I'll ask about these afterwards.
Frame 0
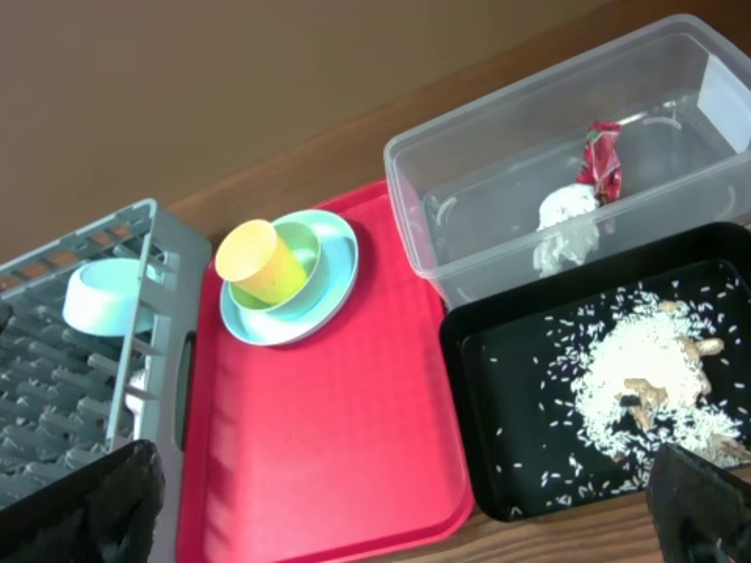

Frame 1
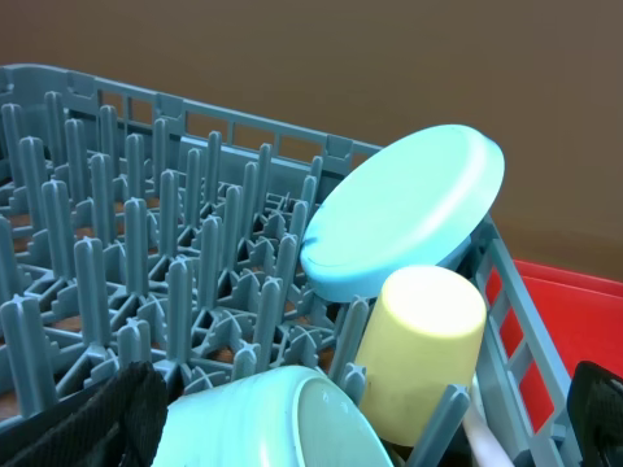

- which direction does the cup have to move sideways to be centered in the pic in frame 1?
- Left.
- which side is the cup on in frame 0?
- Left.
